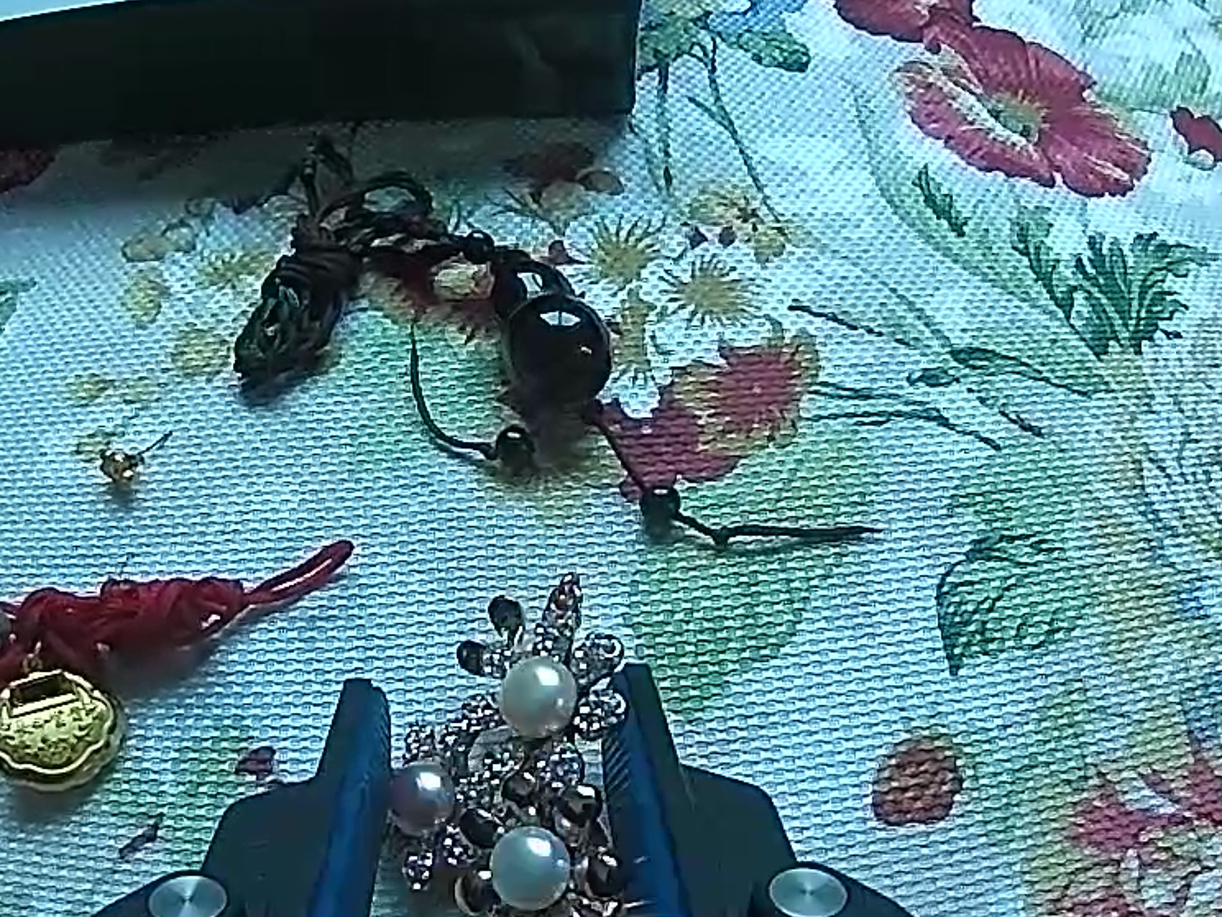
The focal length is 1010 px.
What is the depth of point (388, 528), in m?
0.153
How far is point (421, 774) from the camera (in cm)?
12.1
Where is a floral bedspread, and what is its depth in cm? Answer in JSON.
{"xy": [1074, 206], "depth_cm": 18.3}
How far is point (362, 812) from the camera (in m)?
0.095
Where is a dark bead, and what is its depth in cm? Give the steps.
Location: (554, 340)
Edges: (557, 293), (557, 414)
Span in the image = 414 - 293 = 121 px
True span ~ 1.9 cm
Depth = focal length * true span / span in the image = 1010 * 1.9 / 121 = 15.9 cm
